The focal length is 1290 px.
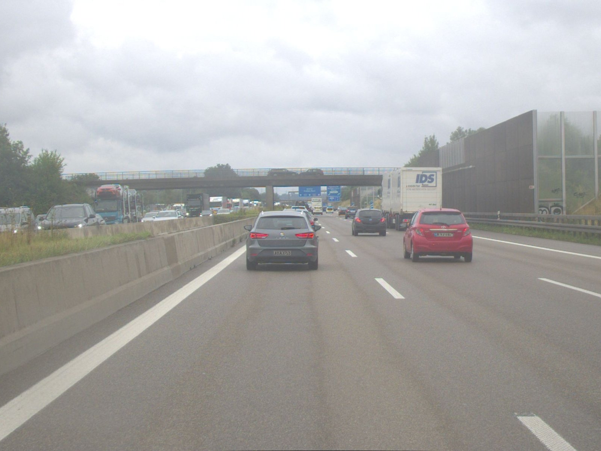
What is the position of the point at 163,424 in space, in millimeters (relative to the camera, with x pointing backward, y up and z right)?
(-8976, -1375, -949)

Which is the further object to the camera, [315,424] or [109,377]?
[109,377]

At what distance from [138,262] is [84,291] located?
5066 mm

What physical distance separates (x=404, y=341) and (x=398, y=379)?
303 centimetres

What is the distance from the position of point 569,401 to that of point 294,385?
235 centimetres

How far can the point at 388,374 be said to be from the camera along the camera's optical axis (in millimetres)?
11804

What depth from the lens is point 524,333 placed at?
15449 mm

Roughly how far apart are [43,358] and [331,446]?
5364 millimetres

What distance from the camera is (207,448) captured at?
27.0ft

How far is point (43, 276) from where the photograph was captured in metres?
13.6

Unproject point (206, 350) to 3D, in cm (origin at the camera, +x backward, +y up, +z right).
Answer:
(-1361, -131, -99)

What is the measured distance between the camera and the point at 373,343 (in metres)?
14.4

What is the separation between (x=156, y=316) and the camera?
17675 mm

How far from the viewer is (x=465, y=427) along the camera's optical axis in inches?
349

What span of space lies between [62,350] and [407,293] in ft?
32.9

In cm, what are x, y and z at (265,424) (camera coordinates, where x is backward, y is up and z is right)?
(-902, -138, -25)

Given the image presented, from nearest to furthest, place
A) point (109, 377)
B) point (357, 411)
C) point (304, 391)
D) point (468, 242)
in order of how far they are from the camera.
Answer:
point (357, 411) < point (304, 391) < point (109, 377) < point (468, 242)

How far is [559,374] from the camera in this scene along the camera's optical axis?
38.4 ft

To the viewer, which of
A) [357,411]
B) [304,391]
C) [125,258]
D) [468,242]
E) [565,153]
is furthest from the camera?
[565,153]

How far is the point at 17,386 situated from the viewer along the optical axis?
1088 cm

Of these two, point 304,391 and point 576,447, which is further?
point 304,391

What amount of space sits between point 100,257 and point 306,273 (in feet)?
39.6
